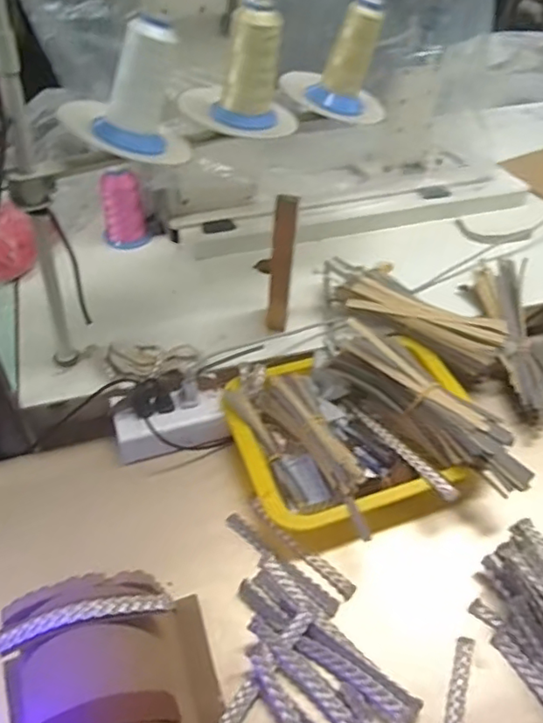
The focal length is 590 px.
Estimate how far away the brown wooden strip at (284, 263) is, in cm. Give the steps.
Endpoints: (288, 194), (274, 332)
Physical size ≈ 15.4 cm
Size in the image = √((288 - 274)² + (332 - 194)²) = 139 px
Depth = focal length · physical size / size in the image = 590 · 15.4 / 139 = 65.4 cm
